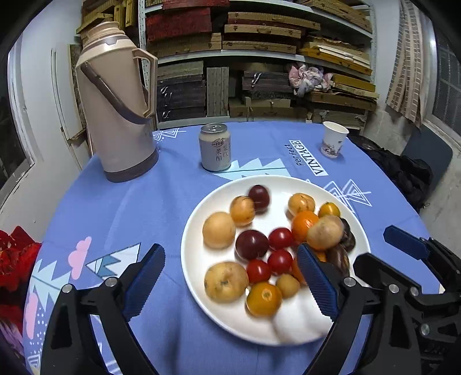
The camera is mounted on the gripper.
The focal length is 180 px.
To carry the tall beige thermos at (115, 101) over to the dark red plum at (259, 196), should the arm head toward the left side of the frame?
No
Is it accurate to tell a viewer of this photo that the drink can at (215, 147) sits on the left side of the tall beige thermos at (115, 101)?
No
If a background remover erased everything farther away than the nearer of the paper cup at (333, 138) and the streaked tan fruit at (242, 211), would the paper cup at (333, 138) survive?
No
